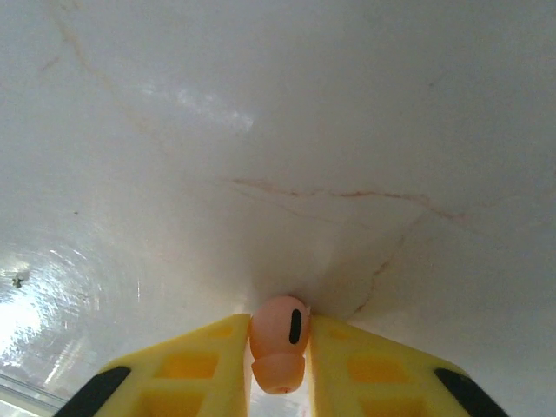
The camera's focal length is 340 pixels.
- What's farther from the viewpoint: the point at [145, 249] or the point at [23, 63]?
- The point at [145, 249].
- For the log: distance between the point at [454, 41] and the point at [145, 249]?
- Roughly 8 cm.
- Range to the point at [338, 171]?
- Roughly 6 cm.
